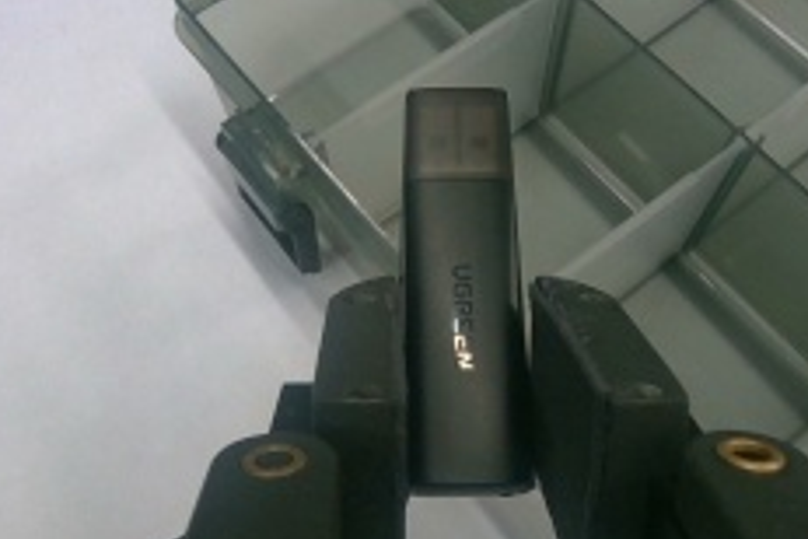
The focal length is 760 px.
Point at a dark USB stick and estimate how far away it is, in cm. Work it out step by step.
Pixel: (466, 313)
Edge pixels: (408, 294), (516, 288)
Span in the image = sqrt((516 - 408)^2 + (294 - 288)^2) = 108 px
True span ≈ 1.5 cm
Depth = focal length * true span / span in the image = 760 * 1.5 / 108 = 10.6 cm
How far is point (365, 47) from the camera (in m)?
0.20
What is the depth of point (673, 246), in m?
0.16
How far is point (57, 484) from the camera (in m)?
0.16
